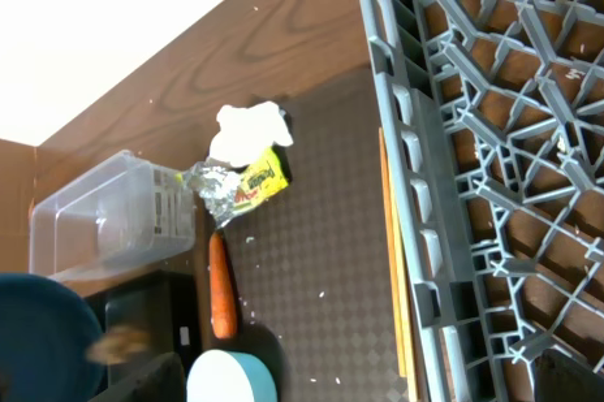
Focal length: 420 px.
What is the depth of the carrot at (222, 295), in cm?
53.3
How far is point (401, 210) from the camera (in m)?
0.294
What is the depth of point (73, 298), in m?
0.524
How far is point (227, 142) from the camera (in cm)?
51.6
